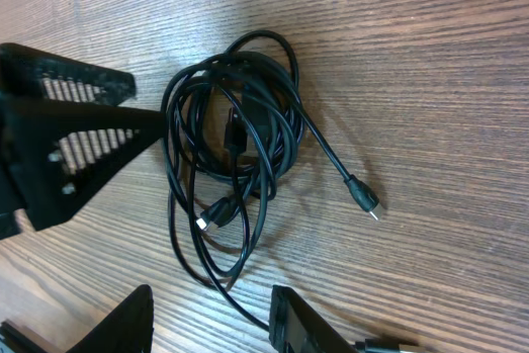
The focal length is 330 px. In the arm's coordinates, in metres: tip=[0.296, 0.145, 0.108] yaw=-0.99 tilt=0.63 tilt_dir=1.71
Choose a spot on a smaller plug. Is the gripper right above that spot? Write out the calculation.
Smaller plug: at (362, 192)
Going straight down, the gripper lands at: (328, 211)
Offset right in the picture ≈ 0.019 m
Offset up in the picture ≈ 0.015 m
Picture right, in the arm's axes = (cos(yaw), sin(yaw)) = (cos(-0.99), sin(-0.99)) = (0.549, -0.836)
Picture up, in the arm's axes = (-sin(yaw), cos(yaw)) = (0.836, 0.549)
Move = offset right × picture right + offset up × picture up = 0.019 × (0.549, -0.836) + 0.015 × (0.836, 0.549) = (0.023, -0.008) m
Target = tip + move = (0.296, 0.145) + (0.023, -0.008) = (0.319, 0.137) m
Distance to move = √(0.023² + (-0.008)²) = 0.024 m
Lined up (within 0.02 m)? 0.024 ≥ 0.02, so no
